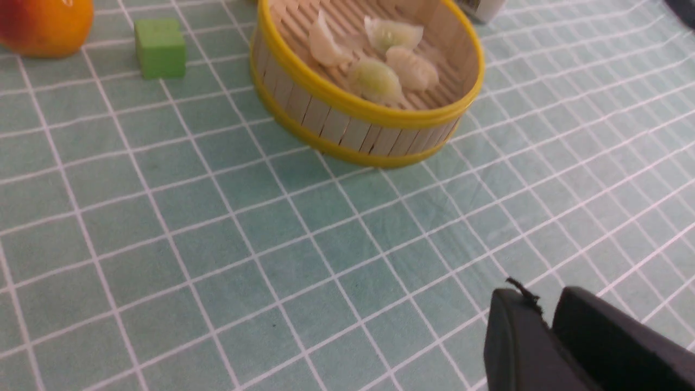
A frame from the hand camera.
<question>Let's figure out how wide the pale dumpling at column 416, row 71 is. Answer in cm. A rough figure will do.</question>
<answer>3 cm or so.</answer>
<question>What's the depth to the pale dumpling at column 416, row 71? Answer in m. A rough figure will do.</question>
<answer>I'd estimate 0.47 m.</answer>
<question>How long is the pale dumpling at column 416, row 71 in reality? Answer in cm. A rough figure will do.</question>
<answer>Approximately 5 cm.</answer>
